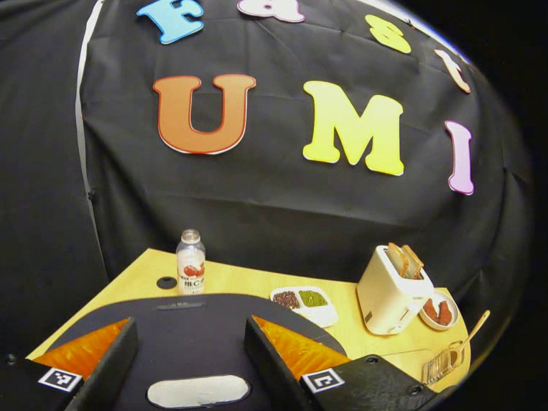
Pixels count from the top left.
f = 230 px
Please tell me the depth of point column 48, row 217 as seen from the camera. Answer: around 49.0 cm
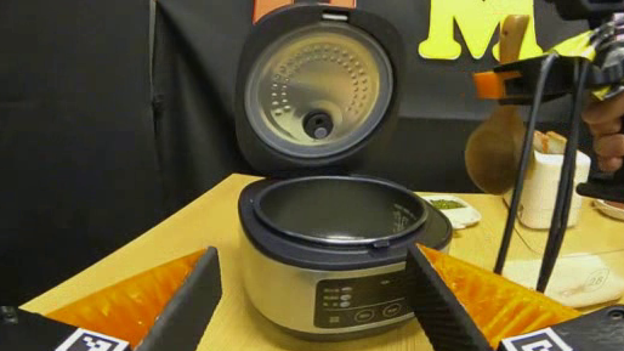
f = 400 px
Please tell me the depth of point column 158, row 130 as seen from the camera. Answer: around 109.1 cm
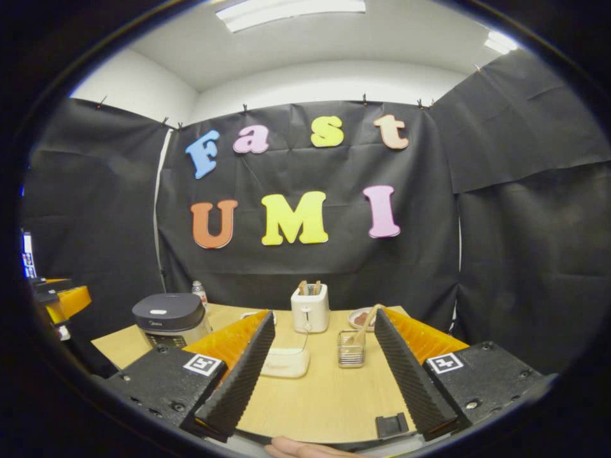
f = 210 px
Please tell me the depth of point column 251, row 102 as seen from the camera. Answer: around 122.0 cm
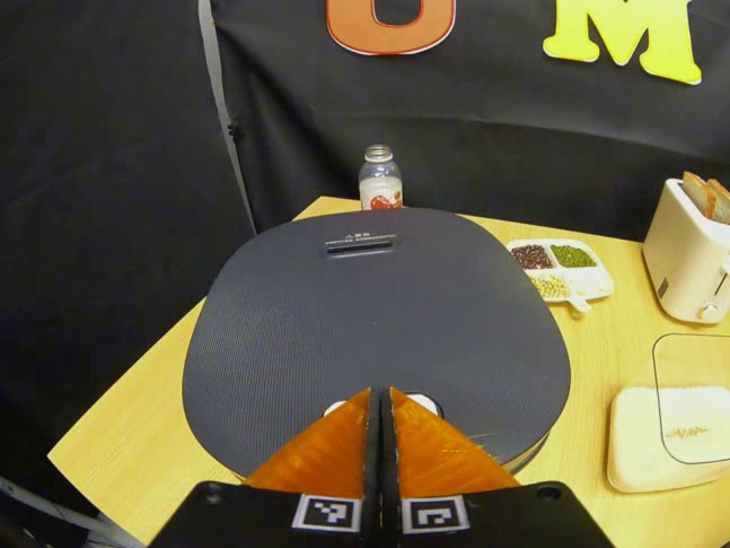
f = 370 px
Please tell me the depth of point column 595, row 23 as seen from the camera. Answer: around 41.7 cm
